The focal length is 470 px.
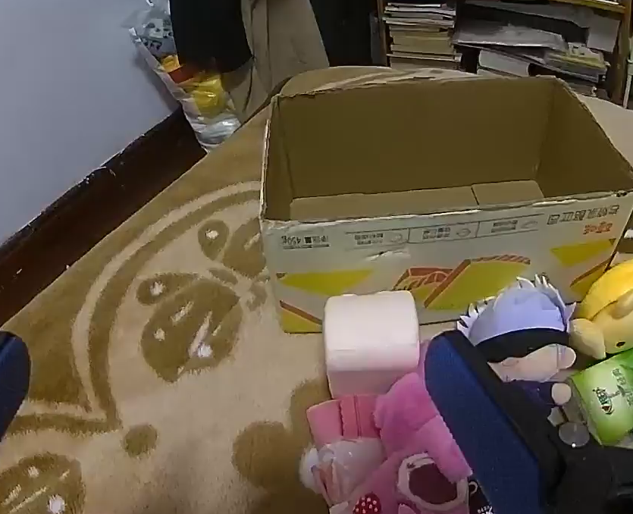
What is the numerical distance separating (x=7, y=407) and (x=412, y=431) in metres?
0.172

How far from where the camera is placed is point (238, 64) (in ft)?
3.735

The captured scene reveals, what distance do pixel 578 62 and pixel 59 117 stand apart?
1.365m

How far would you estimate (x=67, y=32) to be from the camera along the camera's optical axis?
0.934 meters

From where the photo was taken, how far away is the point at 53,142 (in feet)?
3.348

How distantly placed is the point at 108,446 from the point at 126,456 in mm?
16

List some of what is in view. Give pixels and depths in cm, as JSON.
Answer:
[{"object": "pink foam block", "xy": [370, 333], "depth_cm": 24.3}, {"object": "pink bear plush", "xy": [402, 493], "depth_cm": 18.2}]

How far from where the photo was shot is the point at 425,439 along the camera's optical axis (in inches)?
7.65

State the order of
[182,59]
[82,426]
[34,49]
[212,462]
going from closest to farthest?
[212,462], [82,426], [34,49], [182,59]

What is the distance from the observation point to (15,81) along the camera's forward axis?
2.838 ft

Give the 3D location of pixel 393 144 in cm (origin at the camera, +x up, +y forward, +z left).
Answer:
(9.2, 37.9, -6.6)

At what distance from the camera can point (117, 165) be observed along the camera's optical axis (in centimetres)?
121.9

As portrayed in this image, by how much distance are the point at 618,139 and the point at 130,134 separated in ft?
3.972

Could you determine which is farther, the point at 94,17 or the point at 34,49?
the point at 94,17

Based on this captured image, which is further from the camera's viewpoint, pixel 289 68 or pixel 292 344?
pixel 289 68

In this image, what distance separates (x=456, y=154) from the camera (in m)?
0.387

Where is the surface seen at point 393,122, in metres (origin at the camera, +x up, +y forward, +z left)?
(0.106, 0.363, -0.065)

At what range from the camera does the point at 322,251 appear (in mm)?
264
